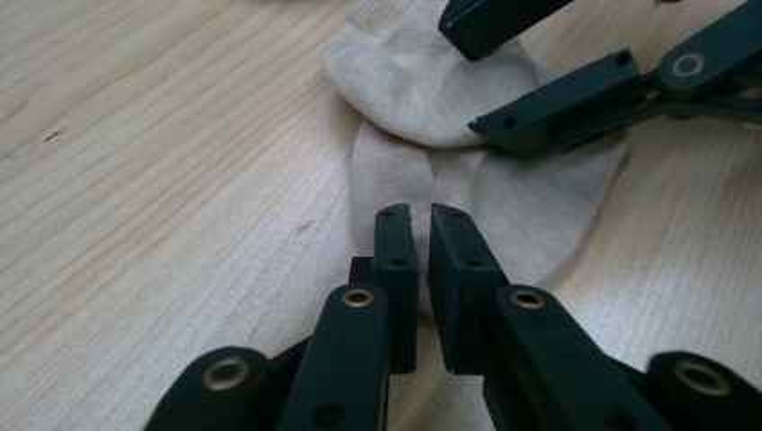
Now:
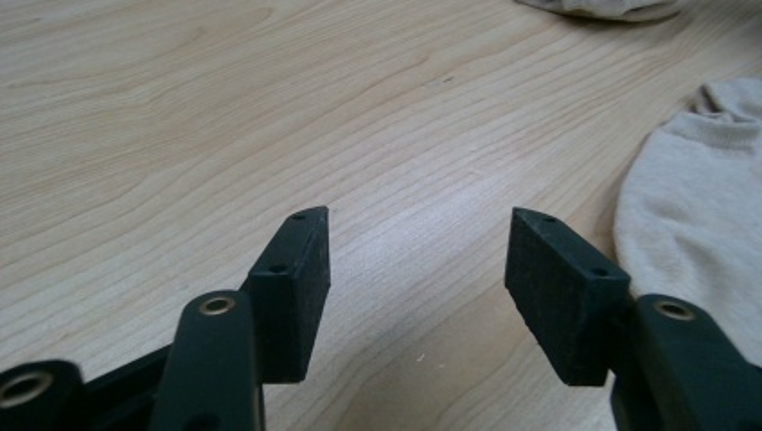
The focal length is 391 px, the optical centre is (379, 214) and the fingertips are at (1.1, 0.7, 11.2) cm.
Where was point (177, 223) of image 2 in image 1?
out of view
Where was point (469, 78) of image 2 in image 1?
[90, 123]
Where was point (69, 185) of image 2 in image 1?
out of view
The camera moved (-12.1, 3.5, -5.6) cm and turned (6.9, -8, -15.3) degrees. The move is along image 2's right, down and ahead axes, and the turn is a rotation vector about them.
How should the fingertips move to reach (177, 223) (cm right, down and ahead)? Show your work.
In image 1: out of view, so can't triangulate
Depth by eye ~ 15.2 cm
Right of the camera = (x - centre x) * depth / focal length = (177 - 379) * 15.2 / 391 = -7.9 cm
Down from the camera = (y - centre y) * depth / focal length = (223 - 214) * 15.2 / 391 = 0.3 cm
From the fingertips = (right, down, depth) - fingertips = (-7.9, 0.3, 15.2) - (1.1, 0.7, 11.2) = (-9.0, -0.4, 4.0) cm
Between the fingers? no
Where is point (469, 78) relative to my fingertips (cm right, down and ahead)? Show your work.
In image 1: (90, 123)
Lens distortion: small
With the camera's turn undone = (90, 123) rotated by (-6.9, 8, 15.3) degrees = (197, 118)
Shift in x = 197 - 469 = -272 px
Pixels from centre = 197 - 379 = -182 px
Depth = (focal length * move right - pixels from centre * move ahead) / shift = (391 * (-12.1) - (-182) * (-5.6)) / (-272) = (-4731.1 - 1019.2) / (-272) = -5750.3 / (-272) = 21.1 cm
Right of the camera = (x - centre x) * depth / focal length = (469 - 379) * 21.1 / 391 = 4.9 cm
Down from the camera = (y - centre y) * depth / focal length = (78 - 214) * 21.1 / 391 = -7.3 cm
From the fingertips = (right, down, depth) - fingertips = (4.9, -7.3, 21.1) - (1.1, 0.7, 11.2) = (3.8, -8.0, 9.9) cm
Between the fingers? no
